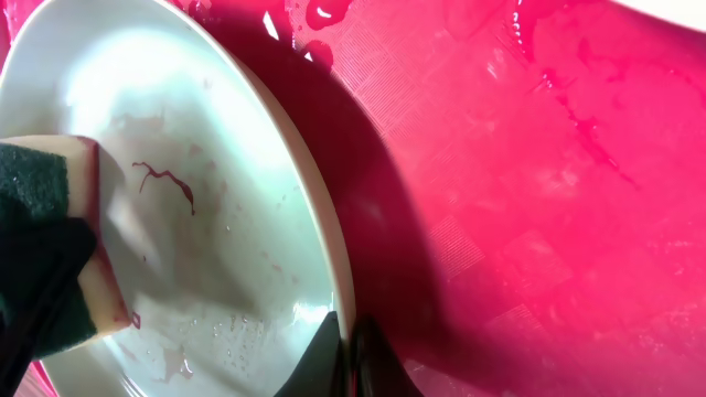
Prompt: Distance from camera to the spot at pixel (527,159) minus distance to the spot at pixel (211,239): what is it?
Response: Estimated -0.04 meters.

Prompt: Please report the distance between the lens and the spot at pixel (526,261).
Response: 0.08 meters.

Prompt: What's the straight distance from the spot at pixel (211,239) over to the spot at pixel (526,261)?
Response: About 0.09 meters.

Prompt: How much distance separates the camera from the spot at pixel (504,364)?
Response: 0.08 meters from the camera.

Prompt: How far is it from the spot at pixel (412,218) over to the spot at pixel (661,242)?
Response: Looks like 0.05 meters.

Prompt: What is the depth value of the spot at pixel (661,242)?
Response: I'd say 0.07 meters.

